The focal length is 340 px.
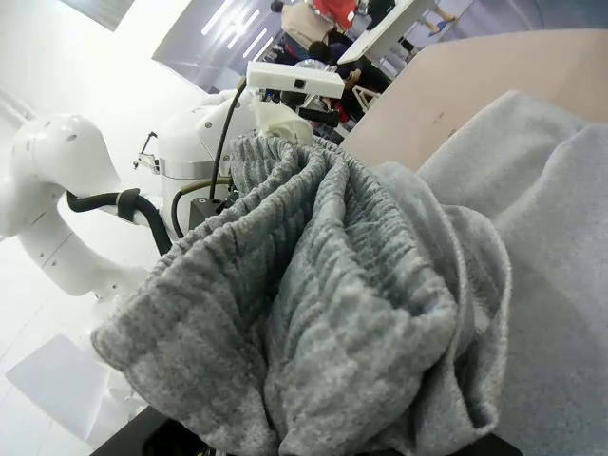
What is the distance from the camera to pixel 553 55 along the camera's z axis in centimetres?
25.1

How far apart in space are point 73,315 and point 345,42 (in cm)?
386.5

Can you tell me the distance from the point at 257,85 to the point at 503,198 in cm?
20.3

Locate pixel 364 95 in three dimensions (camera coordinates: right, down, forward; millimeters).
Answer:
(449, -1058, 2403)

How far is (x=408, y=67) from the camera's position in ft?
2.086

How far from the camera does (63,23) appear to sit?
2.764 m

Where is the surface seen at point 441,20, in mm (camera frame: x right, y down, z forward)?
(1663, -2629, 3366)

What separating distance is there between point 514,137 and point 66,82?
14.671 feet

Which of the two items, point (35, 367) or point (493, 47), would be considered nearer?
point (493, 47)

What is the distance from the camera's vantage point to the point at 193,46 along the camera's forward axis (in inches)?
162.80

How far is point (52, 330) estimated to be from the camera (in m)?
2.378

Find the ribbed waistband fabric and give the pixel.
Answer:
[332,294]

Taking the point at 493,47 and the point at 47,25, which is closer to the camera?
the point at 493,47

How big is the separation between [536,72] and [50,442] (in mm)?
2838

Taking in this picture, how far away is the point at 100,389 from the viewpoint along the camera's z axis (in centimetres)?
89.0

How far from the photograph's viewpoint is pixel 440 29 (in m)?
3.432

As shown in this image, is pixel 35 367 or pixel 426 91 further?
pixel 35 367

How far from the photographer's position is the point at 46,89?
119.97 inches
